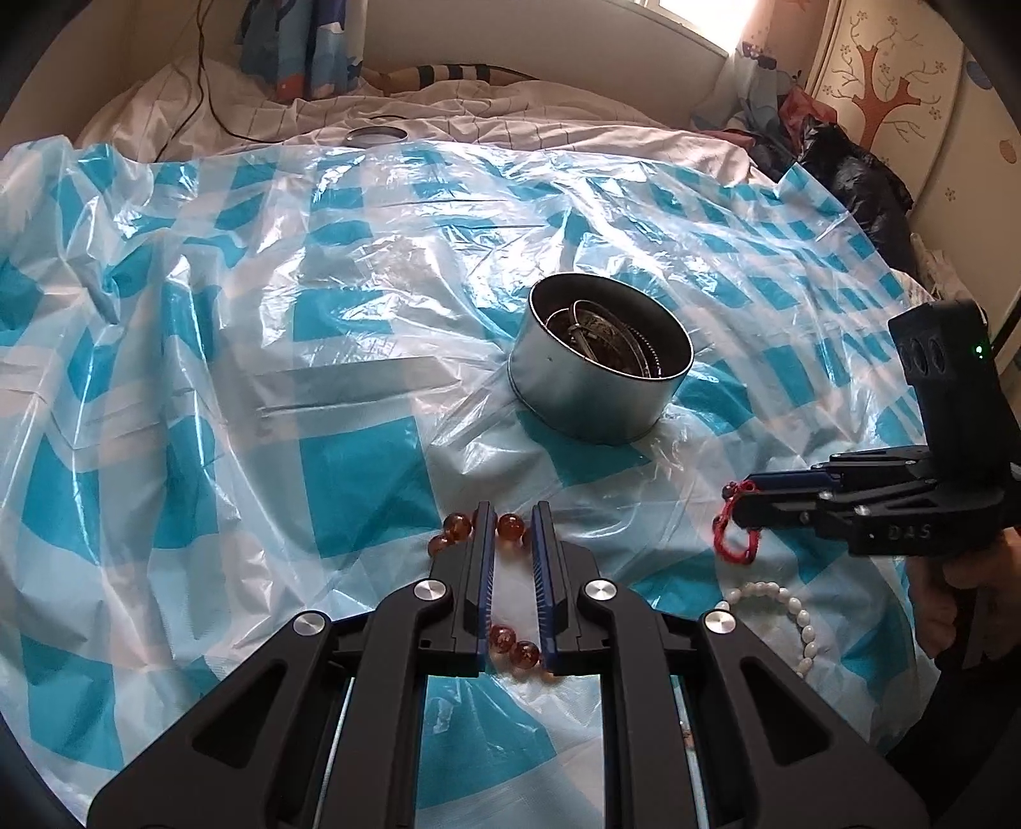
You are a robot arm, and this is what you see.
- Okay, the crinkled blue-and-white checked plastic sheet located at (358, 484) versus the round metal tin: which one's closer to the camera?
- The crinkled blue-and-white checked plastic sheet.
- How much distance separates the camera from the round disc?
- 476 mm.
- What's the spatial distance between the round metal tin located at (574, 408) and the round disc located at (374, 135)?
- 573 mm.
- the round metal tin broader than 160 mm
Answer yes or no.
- No.
